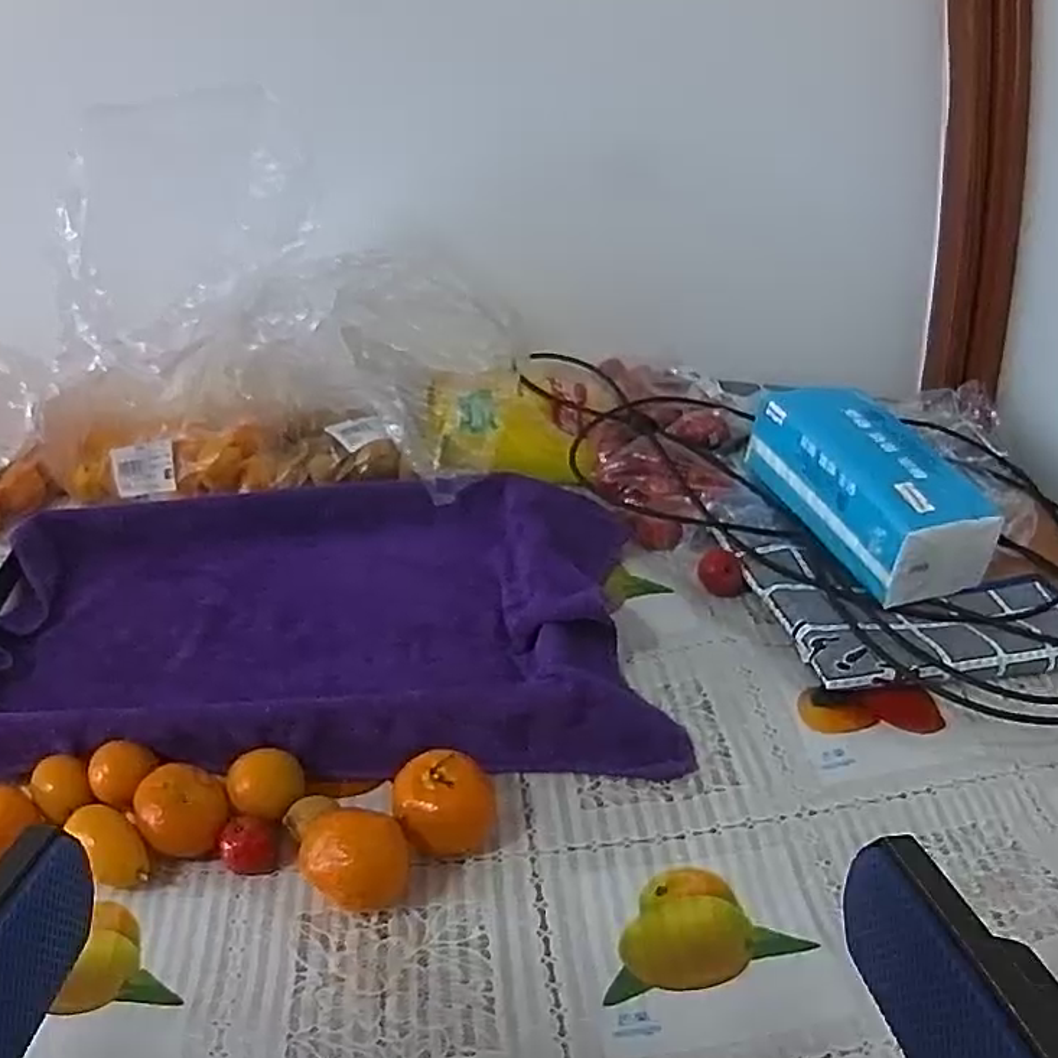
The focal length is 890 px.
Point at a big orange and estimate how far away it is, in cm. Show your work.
Location: (351, 853)
Edge pixels: (299, 851), (410, 867)
Apparent span = sqrt((410 - 299)**2 + (867 - 851)**2) = 112 px
Actual span ~ 4.3 cm
Distance from the camera = focal length * actual span / apparent span = 890 * 4.3 / 112 = 34.2 cm
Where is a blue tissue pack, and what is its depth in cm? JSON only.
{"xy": [872, 490], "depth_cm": 44.9}
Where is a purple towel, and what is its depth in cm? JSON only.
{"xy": [351, 625], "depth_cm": 48.3}
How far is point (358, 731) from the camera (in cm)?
38.5
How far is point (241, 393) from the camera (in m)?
0.570
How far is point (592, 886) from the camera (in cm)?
34.0
